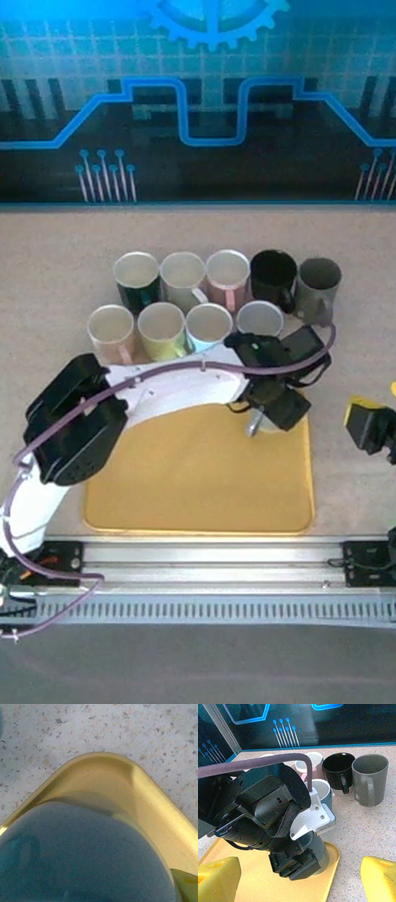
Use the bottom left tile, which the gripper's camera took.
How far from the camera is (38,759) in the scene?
136 millimetres

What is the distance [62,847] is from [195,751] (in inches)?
4.40

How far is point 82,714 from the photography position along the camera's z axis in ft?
0.443

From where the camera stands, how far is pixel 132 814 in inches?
5.40

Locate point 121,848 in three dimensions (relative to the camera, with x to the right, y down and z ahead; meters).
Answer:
(0.007, 0.015, 0.072)

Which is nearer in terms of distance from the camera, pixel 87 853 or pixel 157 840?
pixel 87 853

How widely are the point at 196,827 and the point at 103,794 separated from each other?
6.2 centimetres

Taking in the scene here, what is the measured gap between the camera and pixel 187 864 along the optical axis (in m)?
0.141

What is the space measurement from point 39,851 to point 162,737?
0.109 metres

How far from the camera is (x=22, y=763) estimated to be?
13.6 cm

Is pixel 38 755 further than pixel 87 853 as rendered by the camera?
Yes

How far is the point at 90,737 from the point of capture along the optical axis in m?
0.136

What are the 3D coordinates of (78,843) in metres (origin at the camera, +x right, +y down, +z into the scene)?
(-0.007, 0.013, 0.067)

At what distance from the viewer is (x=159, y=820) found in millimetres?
138

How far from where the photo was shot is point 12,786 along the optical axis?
13.6 cm

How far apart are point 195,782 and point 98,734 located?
0.221 feet

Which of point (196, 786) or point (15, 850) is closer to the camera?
point (15, 850)

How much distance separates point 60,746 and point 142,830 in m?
0.074

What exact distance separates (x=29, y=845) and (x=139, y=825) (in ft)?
0.275

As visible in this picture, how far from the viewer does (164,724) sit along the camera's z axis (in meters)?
0.138

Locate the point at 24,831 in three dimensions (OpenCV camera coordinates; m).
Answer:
(-0.026, 0.010, 0.073)
